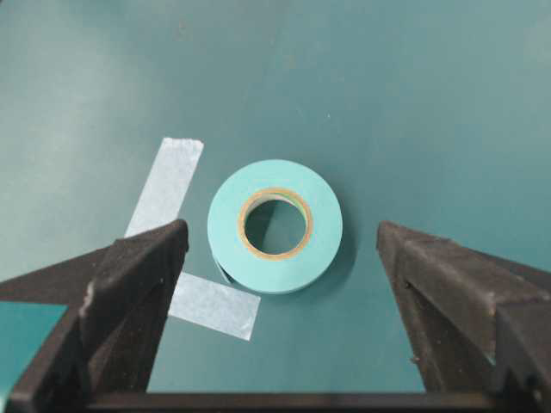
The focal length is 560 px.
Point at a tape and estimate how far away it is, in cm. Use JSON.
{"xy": [264, 181], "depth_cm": 22.7}
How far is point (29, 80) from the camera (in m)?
0.254
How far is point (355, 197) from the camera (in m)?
0.236
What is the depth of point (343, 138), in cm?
24.2
